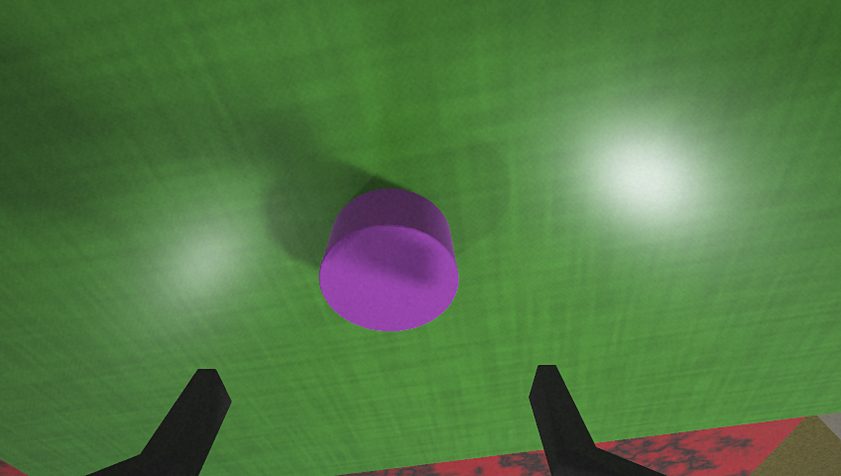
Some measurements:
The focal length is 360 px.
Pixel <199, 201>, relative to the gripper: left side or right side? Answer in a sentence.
I'm going with left.
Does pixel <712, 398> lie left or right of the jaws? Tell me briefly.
Right, no doubt.
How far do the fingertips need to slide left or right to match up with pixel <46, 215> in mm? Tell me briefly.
Probably 128 mm left.
